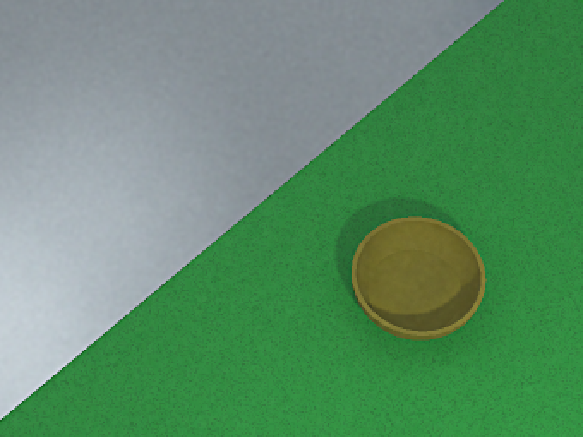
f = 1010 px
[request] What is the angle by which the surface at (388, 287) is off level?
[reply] 0 degrees
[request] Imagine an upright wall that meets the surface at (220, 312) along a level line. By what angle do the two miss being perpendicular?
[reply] 0 degrees
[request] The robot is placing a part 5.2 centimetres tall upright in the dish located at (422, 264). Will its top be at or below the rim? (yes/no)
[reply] no
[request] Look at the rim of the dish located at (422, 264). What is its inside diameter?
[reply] 12.0 centimetres
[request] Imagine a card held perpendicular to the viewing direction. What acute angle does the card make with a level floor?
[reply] 31 degrees
